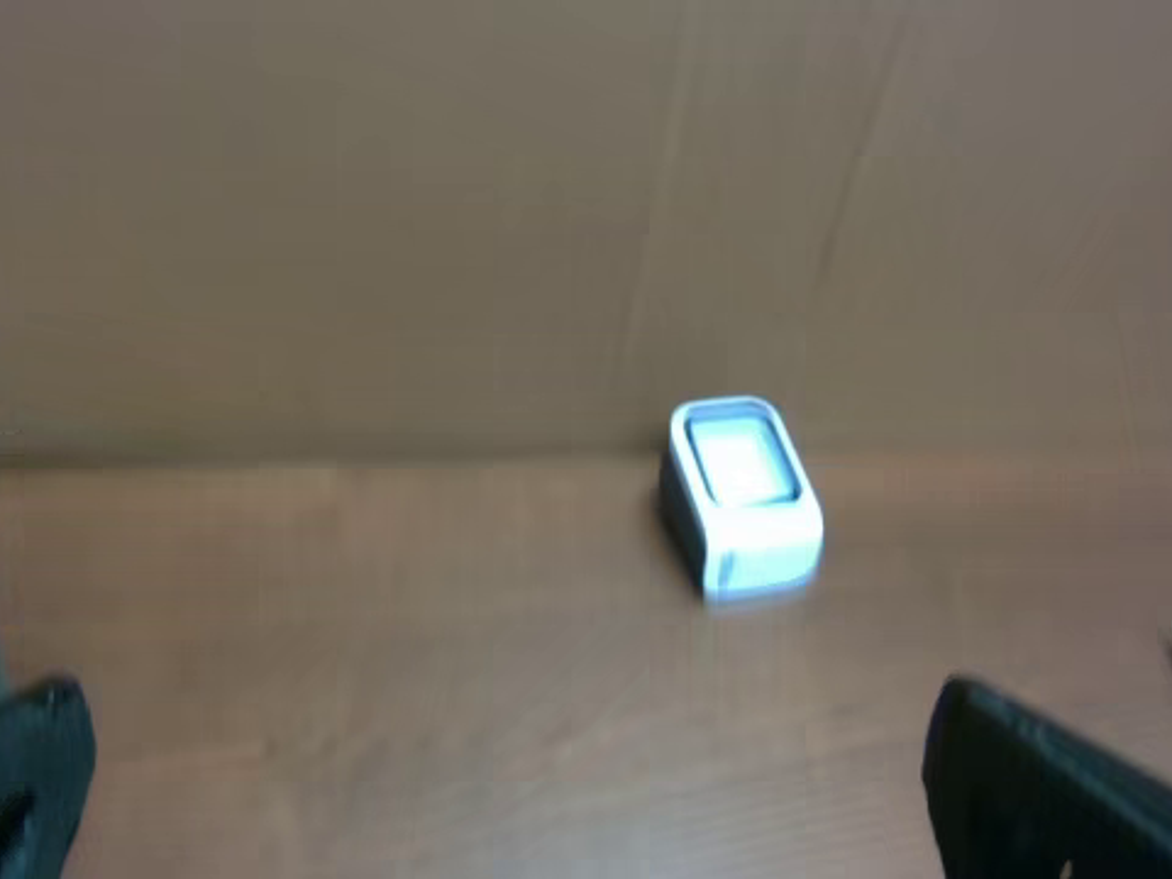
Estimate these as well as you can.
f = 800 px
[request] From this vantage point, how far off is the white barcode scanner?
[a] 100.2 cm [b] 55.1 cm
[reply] b
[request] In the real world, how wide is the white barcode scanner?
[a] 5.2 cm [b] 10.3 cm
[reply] b
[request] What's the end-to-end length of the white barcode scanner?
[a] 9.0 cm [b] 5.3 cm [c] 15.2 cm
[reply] c
